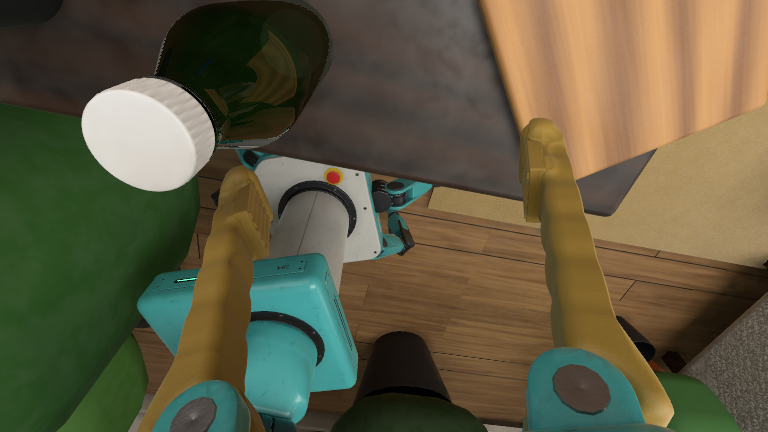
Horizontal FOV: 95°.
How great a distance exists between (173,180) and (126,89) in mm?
29

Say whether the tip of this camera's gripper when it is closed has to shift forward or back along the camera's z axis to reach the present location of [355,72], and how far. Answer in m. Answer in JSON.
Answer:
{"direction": "forward", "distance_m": 0.131}

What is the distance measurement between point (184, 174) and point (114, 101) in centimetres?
2.7

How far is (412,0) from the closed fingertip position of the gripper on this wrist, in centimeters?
18.0

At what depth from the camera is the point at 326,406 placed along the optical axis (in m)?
2.217

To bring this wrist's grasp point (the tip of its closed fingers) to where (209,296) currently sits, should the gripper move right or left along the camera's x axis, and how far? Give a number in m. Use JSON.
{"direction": "left", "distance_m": 0.055}

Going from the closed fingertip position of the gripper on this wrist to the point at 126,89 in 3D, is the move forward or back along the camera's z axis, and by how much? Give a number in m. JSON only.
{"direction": "back", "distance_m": 0.073}

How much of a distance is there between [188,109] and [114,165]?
3.1 centimetres

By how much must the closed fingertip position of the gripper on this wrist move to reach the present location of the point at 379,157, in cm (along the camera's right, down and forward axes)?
(-0.6, -3.6, 17.5)

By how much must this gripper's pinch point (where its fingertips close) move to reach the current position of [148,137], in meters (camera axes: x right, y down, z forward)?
(-0.074, -0.002, -0.066)

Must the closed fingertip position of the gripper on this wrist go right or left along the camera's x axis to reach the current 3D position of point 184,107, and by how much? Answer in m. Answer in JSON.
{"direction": "left", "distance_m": 0.065}

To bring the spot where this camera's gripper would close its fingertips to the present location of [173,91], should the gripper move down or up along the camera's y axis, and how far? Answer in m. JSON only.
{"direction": "up", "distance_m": 0.018}

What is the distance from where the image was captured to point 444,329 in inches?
71.62

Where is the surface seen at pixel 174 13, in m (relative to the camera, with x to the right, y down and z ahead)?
(-0.167, -0.161, 0.282)

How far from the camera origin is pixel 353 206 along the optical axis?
919 mm

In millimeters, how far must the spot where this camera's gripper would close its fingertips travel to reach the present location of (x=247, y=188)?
66

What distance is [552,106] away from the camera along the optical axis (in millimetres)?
308

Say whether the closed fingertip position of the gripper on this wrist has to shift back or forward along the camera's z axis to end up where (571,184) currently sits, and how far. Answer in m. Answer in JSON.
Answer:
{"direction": "back", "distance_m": 0.054}

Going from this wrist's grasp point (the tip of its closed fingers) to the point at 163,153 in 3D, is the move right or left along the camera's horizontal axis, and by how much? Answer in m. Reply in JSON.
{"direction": "left", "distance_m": 0.072}

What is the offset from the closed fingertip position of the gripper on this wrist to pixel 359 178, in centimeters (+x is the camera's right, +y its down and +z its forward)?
(-6.3, -7.2, 70.7)
